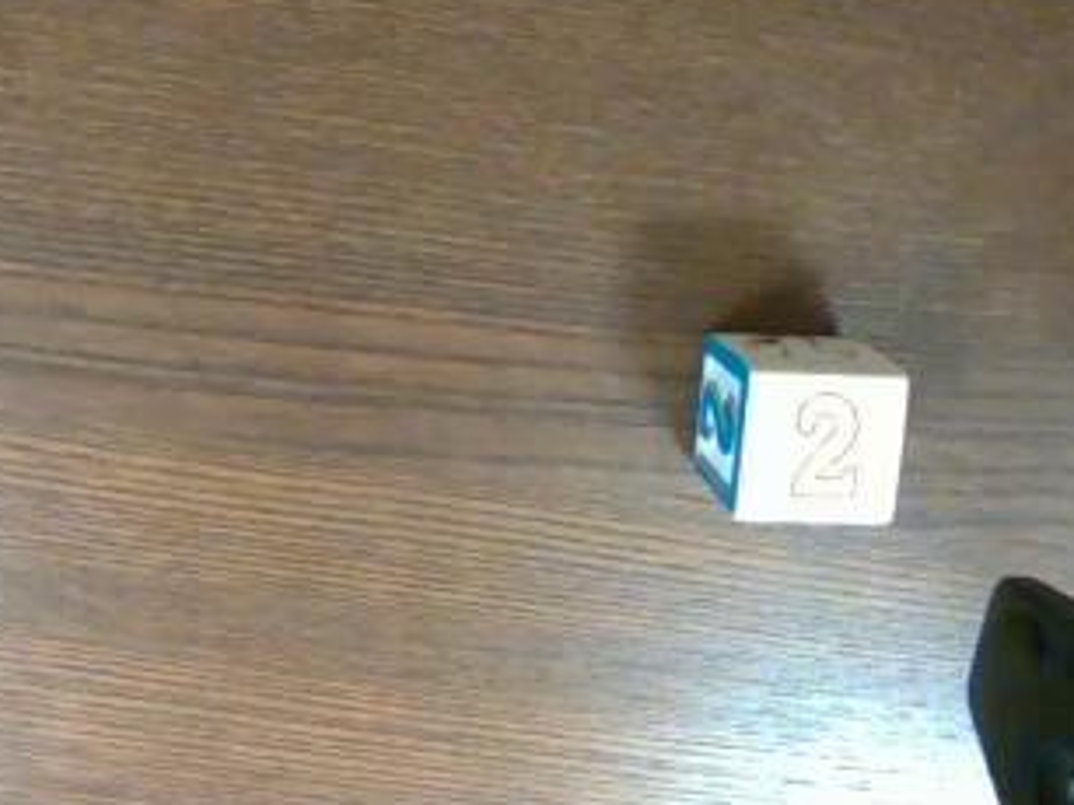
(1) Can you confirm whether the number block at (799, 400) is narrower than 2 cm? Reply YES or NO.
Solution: NO.
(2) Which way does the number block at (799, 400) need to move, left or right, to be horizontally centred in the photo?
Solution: left
